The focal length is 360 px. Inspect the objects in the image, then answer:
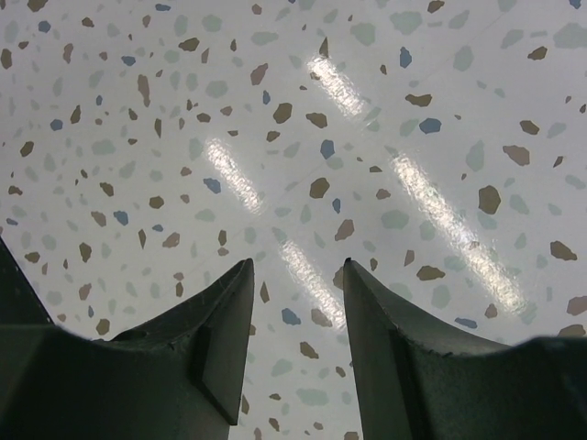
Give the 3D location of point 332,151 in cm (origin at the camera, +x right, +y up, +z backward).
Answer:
(2.6, 6.0, -29.5)

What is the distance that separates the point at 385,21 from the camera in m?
0.280

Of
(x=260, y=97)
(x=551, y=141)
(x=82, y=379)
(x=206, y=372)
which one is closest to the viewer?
(x=82, y=379)

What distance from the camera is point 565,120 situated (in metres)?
0.253

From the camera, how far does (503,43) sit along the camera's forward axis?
26.1 centimetres

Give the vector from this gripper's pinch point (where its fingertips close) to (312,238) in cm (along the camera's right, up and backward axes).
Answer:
(1.1, 0.7, -15.3)

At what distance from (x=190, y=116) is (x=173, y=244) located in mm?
118

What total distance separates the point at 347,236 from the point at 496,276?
0.116m

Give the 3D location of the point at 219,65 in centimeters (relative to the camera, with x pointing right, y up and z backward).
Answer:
(-7.2, 14.1, -31.6)

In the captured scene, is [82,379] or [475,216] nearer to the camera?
[82,379]

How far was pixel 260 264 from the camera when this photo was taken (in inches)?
12.37

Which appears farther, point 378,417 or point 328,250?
point 328,250

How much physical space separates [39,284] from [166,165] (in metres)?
0.197

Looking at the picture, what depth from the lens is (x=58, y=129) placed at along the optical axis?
1.190 feet

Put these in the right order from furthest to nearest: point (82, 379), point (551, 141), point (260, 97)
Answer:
point (260, 97) → point (551, 141) → point (82, 379)

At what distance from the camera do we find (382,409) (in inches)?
3.17

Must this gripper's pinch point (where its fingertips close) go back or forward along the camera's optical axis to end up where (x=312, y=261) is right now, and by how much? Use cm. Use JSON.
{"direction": "forward", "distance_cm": 15.3}

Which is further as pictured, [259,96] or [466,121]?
[259,96]

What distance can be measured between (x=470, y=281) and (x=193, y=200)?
242 mm

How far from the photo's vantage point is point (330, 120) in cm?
29.4

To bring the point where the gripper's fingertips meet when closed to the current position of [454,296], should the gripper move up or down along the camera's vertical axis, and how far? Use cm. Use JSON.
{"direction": "down", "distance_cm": 3.7}

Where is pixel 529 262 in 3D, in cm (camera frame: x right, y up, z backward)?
(16.8, -2.7, -26.3)

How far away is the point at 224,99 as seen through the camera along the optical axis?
316mm

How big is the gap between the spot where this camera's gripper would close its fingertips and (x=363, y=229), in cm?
15.2

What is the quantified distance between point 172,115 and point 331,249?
19.0 cm

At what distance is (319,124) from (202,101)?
110 millimetres

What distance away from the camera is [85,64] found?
351 mm
